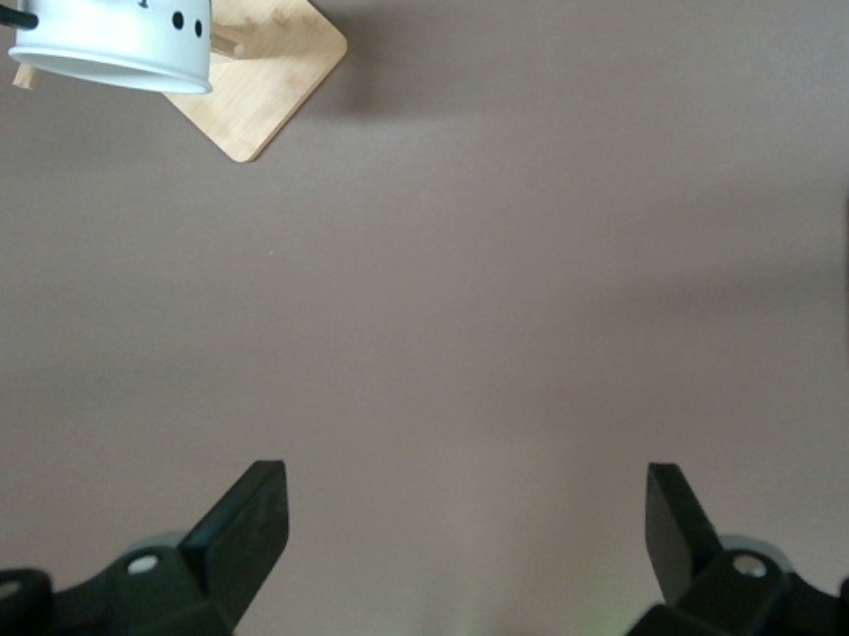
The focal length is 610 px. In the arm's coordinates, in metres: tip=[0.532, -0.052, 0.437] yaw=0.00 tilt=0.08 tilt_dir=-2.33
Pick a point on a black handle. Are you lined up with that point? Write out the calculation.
Black handle: pixel (25, 21)
Where the gripper would land: (520, 262)
Offset right in the image ≈ -0.224 m
Offset up in the image ≈ 0.163 m
Image right, in the arm's axes = (cos(yaw), sin(yaw)) = (cos(0.00), sin(0.00)) = (1.000, 0.000)
Image up, in the arm's axes = (-sin(yaw), cos(yaw)) = (0.000, 1.000)
Move = offset right * image right + offset up * image up = -0.224 * (1.000, 0.000) + 0.163 * (0.000, 1.000) = (-0.224, 0.163) m
Target = tip + move = (0.532, -0.052) + (-0.224, 0.163) = (0.308, 0.111) m
Length of the move = sqrt((-0.224)^2 + 0.163^2) = 0.277 m
Lined up (within 0.02 m)? 0.277 >= 0.02, so no
